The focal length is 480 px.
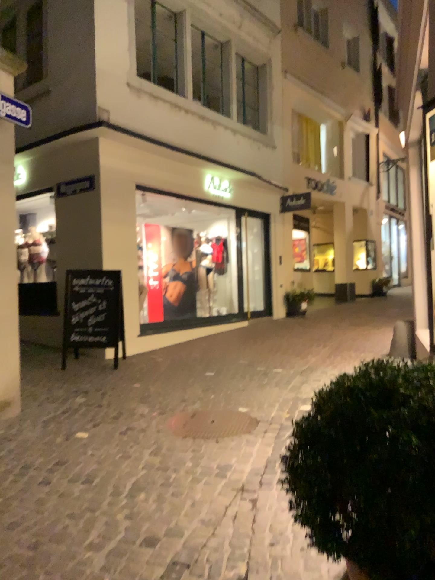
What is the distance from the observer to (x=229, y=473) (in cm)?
299

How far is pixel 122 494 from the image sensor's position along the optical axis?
273 cm

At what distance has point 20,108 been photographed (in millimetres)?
4062

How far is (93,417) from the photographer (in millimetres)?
4074

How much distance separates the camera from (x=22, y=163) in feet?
15.8

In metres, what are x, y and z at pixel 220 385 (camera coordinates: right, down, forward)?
(0.03, 1.04, 4.95)

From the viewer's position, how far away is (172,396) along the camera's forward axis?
4633mm

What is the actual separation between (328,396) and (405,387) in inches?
9.0

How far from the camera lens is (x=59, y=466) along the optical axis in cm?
310

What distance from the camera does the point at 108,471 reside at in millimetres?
3029

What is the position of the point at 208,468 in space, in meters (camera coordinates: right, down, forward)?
(-0.05, 1.17, 3.05)

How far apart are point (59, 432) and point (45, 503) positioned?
1116mm

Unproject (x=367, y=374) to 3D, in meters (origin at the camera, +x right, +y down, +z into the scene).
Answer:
(0.41, 0.24, 1.32)

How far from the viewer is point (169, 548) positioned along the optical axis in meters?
2.22
